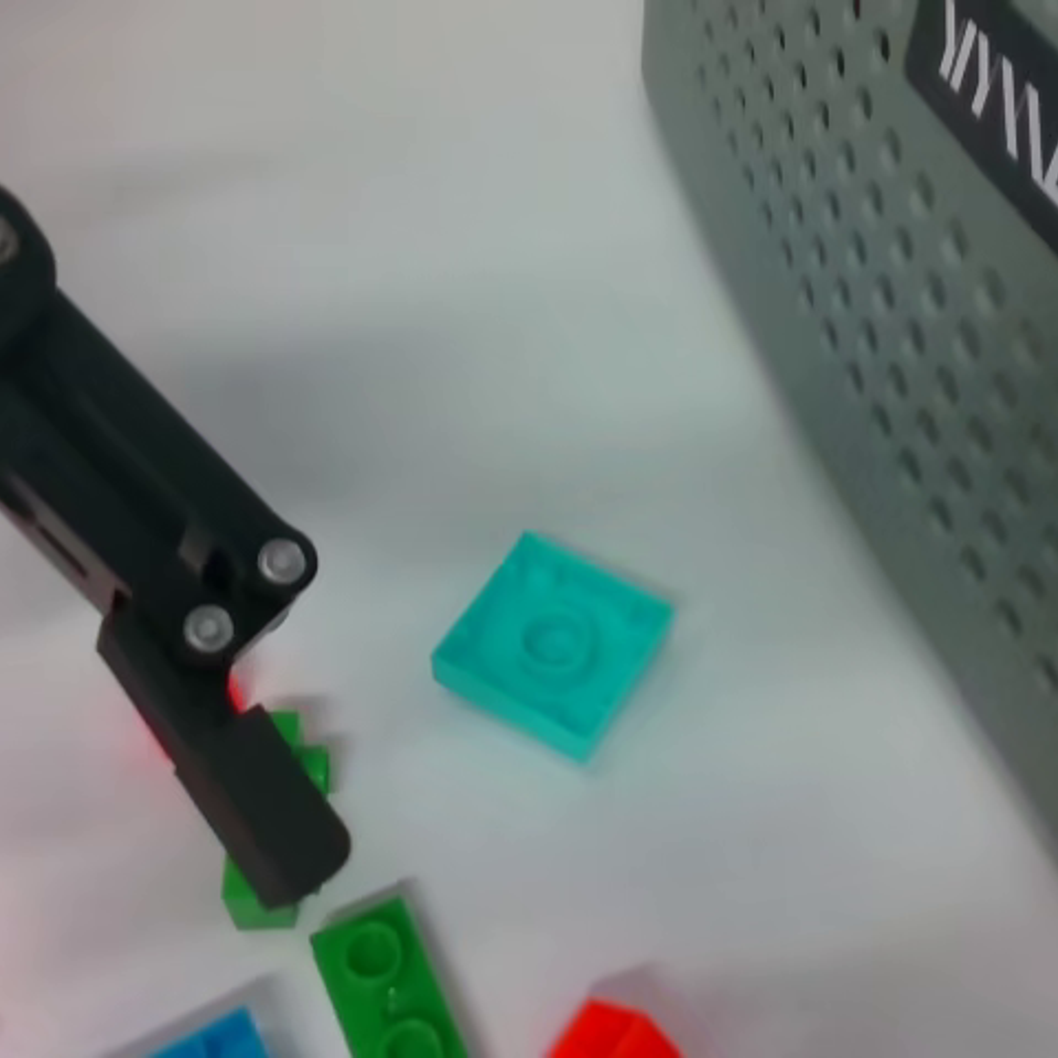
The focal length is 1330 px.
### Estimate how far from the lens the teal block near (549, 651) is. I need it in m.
0.235

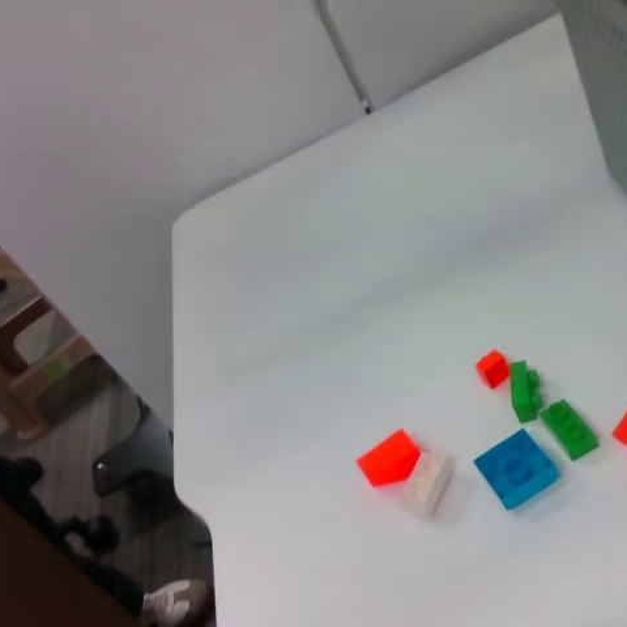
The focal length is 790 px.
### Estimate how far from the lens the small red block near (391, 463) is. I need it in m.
0.424

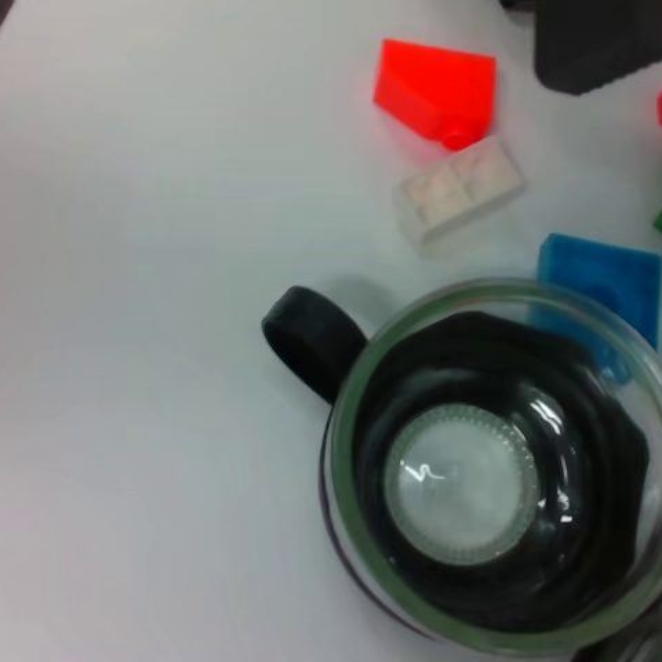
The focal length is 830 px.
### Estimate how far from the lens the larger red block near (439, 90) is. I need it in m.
0.225

